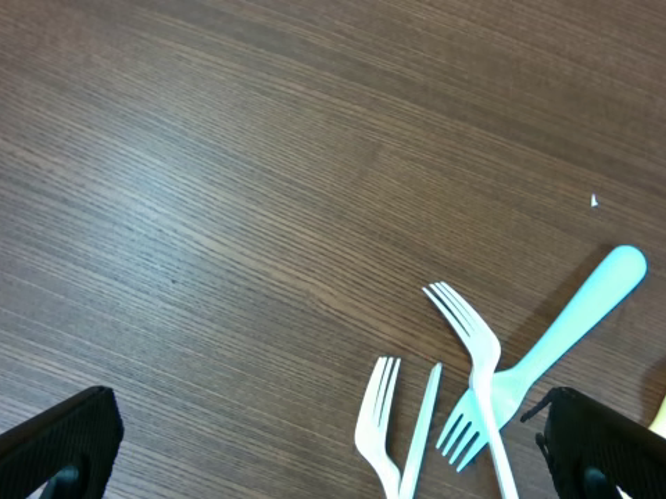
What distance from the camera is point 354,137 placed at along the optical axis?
261 millimetres

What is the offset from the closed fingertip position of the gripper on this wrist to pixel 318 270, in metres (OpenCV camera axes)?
(-0.007, -0.022, 0.148)

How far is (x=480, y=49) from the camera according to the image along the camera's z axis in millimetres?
280

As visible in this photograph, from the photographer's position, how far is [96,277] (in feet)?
0.766

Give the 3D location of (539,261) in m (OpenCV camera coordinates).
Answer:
(0.117, 0.007, 0.253)

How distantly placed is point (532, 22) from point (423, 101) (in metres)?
0.095

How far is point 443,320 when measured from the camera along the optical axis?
0.242 m

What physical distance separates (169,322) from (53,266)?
68 mm

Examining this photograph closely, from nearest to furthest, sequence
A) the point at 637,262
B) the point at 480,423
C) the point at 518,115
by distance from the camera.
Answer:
the point at 480,423 < the point at 637,262 < the point at 518,115

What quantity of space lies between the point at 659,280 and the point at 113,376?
30.4 centimetres

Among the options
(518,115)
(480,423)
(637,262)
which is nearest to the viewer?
(480,423)

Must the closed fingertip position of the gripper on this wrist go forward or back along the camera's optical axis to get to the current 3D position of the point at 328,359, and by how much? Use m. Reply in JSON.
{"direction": "forward", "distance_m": 0.138}

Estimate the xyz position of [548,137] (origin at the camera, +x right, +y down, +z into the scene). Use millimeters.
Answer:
(130, -67, 270)

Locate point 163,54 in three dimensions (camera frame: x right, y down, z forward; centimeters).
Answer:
(-9.9, -11.4, 26.3)

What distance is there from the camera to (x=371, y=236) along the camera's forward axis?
0.249 metres

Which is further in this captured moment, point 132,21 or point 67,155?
point 132,21

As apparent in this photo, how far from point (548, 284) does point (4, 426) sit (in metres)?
0.289

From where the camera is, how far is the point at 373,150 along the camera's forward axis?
0.853 ft

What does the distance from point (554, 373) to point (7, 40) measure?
35.9 cm

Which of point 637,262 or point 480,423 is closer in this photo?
point 480,423

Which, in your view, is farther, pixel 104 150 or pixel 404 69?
pixel 404 69

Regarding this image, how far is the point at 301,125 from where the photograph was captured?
260 millimetres

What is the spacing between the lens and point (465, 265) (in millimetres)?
250

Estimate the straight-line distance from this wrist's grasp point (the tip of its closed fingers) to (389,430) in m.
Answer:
0.148

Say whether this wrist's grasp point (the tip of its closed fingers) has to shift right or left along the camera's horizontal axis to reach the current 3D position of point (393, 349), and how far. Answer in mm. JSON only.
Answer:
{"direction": "right", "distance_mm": 32}

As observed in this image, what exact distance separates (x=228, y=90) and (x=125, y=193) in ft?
0.270

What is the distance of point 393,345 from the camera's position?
0.237 meters
